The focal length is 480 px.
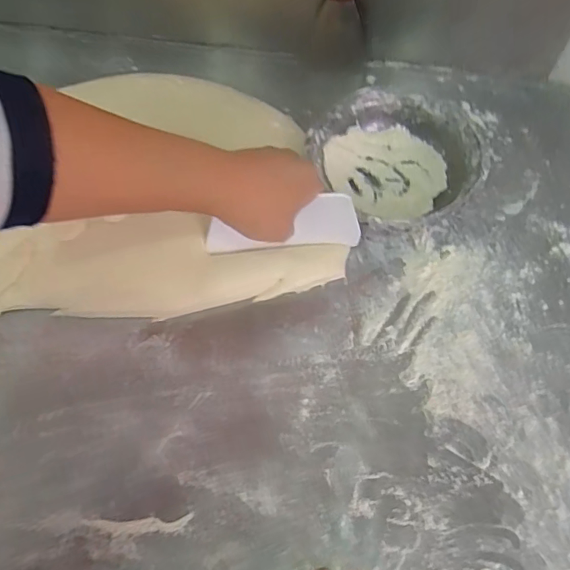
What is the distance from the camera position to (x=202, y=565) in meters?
0.379

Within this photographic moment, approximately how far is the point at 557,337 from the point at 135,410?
39.8cm

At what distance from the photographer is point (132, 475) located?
1.331ft

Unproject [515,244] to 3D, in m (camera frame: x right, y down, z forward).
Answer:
(0.242, -0.043, 0.505)

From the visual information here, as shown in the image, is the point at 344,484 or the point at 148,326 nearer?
the point at 344,484

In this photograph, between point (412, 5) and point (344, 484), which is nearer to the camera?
point (344, 484)

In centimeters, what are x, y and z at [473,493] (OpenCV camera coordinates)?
(15.5, 17.2, 39.7)

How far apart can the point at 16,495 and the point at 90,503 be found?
0.063m

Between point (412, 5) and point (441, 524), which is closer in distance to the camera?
point (441, 524)

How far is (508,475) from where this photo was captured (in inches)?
15.87

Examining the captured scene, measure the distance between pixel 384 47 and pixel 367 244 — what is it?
1.139 ft

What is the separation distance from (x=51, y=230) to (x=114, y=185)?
0.201 m

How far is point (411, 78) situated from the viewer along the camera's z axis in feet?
2.093

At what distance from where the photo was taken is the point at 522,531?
0.387 metres

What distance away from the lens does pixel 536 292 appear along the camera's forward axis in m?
0.479

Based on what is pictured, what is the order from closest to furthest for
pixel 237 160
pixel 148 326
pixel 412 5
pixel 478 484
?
pixel 237 160 → pixel 478 484 → pixel 148 326 → pixel 412 5

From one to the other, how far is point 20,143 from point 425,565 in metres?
0.410

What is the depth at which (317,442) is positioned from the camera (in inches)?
16.38

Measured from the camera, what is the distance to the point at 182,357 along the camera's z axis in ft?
1.479

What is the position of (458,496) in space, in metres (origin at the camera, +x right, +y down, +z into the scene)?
(0.143, 0.174, 0.396)

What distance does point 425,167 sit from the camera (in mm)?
548

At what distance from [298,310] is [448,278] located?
155 mm

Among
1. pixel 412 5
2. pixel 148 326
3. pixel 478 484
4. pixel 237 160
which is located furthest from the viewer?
pixel 412 5
